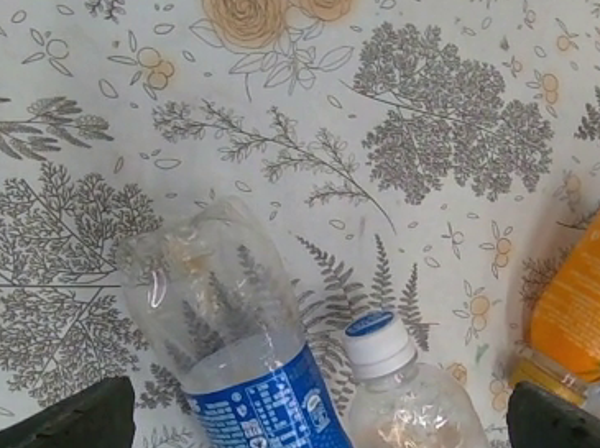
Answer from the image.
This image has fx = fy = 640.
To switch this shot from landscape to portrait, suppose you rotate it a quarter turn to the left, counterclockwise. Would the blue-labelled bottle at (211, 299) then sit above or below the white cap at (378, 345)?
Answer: Below.
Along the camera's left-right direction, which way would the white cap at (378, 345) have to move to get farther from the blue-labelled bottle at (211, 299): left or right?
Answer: Right.
